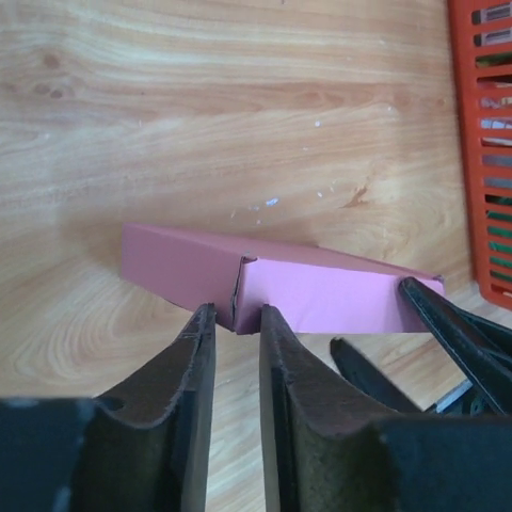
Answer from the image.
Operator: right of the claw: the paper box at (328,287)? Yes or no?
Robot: yes
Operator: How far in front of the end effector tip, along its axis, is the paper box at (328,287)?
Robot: approximately 2 centimetres
